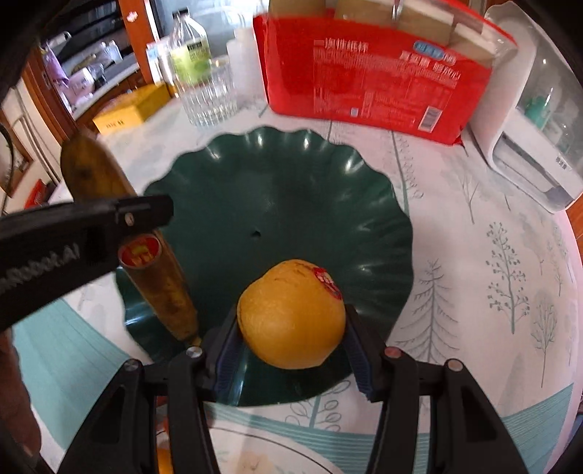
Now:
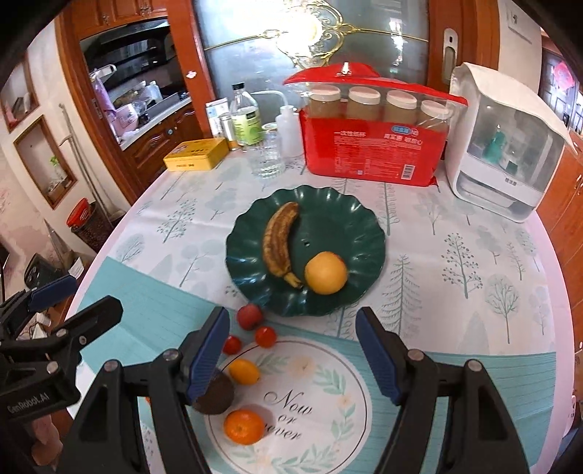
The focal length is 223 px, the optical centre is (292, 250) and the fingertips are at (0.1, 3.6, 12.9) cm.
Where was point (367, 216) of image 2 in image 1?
[375, 182]
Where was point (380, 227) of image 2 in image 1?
[398, 205]
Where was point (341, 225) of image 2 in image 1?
[330, 198]
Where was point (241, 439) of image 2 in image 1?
out of view
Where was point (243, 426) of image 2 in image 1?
out of view
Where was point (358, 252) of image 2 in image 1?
[364, 256]
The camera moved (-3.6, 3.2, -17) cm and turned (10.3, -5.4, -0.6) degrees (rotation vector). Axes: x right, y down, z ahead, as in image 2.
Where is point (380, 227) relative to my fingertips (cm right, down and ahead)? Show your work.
Same point in image 1: (398, 205)
Lens distortion: small
Corrected for the turn = (398, 205) rotated by (-10.3, 5.4, 0.6) degrees = (423, 246)
Disparity in x = 423 − 380 = 43 px
Pixels from centre = 423 − 292 = 131 px
Depth = (focal length × move right − pixels from centre × move ahead) ÷ disparity = (223 × (-3.6) − 131 × (-17)) ÷ 43 = (-802.8 − (-2227)) ÷ 43 = 1424.2 ÷ 43 = 33.1 cm
Right of the camera ≈ 14.0 cm
Down from the camera ≈ -3.7 cm
Offset = (right, down, depth) − fingertips = (14.0, -3.7, 33.1) − (0.1, 3.6, 12.9) = (13.9, -7.3, 20.2) cm
Is that point where the fingertips would close? no
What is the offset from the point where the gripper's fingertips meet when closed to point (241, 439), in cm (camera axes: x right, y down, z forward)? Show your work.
Same point in image 1: out of view, so can't triangulate
Estimated depth ≈ 17.0 cm
Right of the camera ≈ -5.4 cm
Down from the camera ≈ 20.1 cm
Offset = (right, down, depth) − fingertips = (-5.4, 20.1, 17.0) − (0.1, 3.6, 12.9) = (-5.5, 16.5, 4.1) cm
Is that point where the fingertips would close? no
